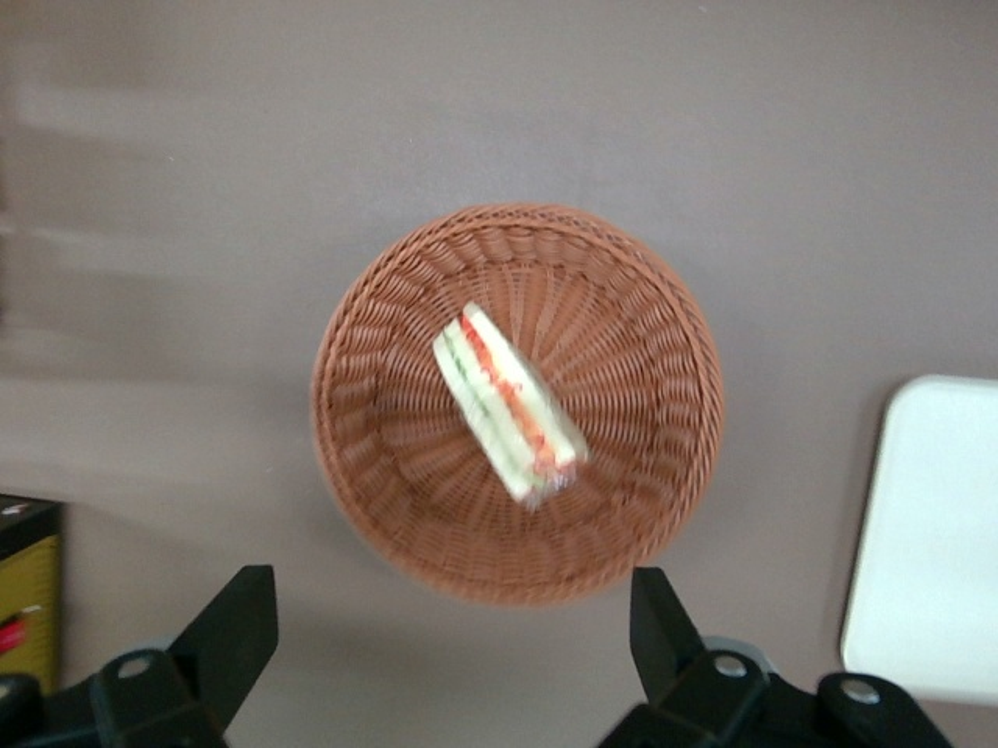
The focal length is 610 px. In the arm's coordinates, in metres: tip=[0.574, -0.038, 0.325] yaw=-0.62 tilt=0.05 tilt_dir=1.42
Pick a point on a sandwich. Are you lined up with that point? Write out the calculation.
Sandwich: pixel (507, 405)
Where the gripper would land: (490, 423)
Offset right in the image: about 0.010 m
Offset up in the image: about 0.011 m
Image right, in the arm's axes = (cos(yaw), sin(yaw)) = (cos(-0.62), sin(-0.62)) = (0.814, -0.581)
Image up, in the arm's axes = (-sin(yaw), cos(yaw)) = (0.581, 0.814)
Move = offset right * image right + offset up * image up = 0.010 * (0.814, -0.581) + 0.011 * (0.581, 0.814) = (0.015, 0.003) m
Goal = tip + move = (0.574, -0.038) + (0.015, 0.003) = (0.589, -0.035) m
Distance to move = sqrt(0.015^2 + 0.003^2) = 0.015 m
Lined up (within 0.02 m)? 0.015 < 0.02, so yes
